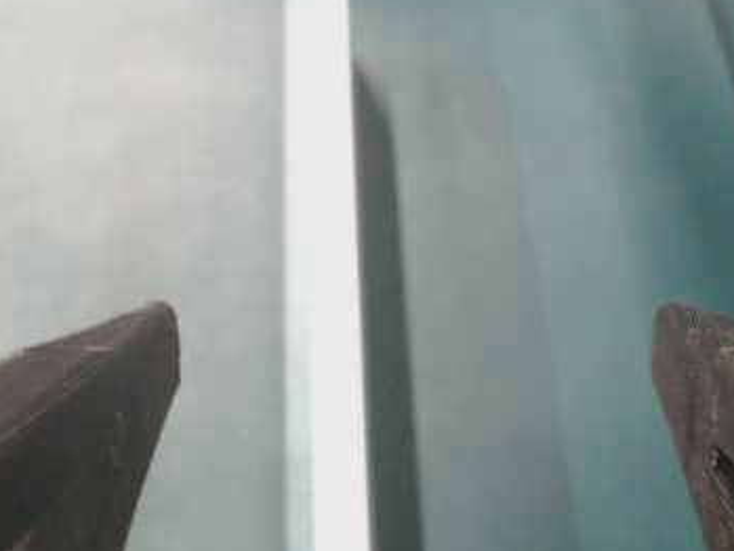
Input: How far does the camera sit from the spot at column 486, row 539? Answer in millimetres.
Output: Around 435 mm
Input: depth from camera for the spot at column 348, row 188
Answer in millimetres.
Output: Around 532 mm
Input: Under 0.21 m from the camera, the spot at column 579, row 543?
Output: No
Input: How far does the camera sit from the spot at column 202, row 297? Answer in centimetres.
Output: Around 51.2 cm
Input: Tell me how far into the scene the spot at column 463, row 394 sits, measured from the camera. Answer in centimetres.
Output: Around 47.1 cm
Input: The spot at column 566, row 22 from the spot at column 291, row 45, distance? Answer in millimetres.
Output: Around 119 mm
